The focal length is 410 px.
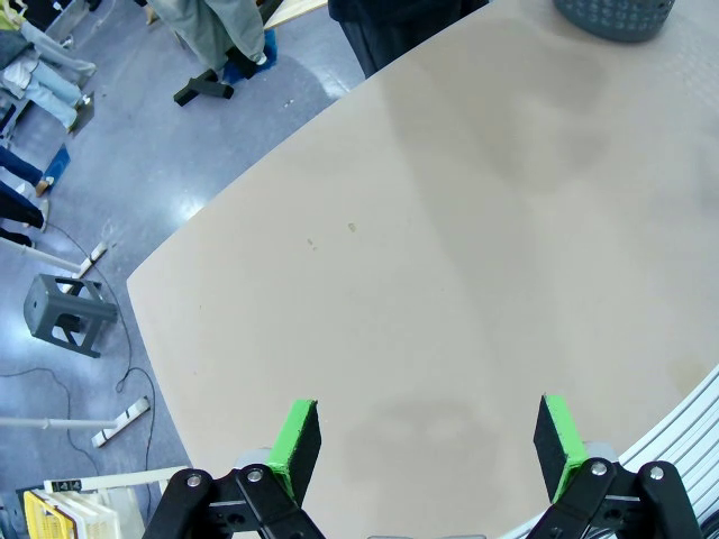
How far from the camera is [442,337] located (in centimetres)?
43.7

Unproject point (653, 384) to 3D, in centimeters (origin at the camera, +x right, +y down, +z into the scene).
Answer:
(31.8, 11.8, 34.5)

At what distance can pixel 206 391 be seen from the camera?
52.3 cm

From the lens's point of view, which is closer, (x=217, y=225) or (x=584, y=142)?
(x=584, y=142)

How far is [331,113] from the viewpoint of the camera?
1.831ft

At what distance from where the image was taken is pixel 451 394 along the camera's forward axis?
1.378 feet

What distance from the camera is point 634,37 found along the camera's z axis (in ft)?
1.35

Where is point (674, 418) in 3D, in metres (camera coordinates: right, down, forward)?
(0.345, 0.156, 0.327)

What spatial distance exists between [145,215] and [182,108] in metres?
0.65

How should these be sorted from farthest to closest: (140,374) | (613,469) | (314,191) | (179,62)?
(179,62), (140,374), (314,191), (613,469)

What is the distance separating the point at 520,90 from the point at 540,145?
9.0cm

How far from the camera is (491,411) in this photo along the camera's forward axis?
0.40 meters

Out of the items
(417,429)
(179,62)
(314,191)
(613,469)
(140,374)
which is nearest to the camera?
(613,469)

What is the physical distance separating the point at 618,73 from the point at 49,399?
9.707 feet

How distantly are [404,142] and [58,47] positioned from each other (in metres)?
3.51

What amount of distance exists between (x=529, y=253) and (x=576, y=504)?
15.28 inches

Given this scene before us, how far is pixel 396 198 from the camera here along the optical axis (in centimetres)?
49.4

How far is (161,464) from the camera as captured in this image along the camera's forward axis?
156.9 centimetres

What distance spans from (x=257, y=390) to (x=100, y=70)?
3451 mm

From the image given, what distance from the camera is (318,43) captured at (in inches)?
70.84

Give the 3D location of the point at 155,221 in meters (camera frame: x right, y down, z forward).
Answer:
(-1.023, -0.270, 1.862)

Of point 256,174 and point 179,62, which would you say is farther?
point 179,62

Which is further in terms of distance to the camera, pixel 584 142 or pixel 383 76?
pixel 383 76
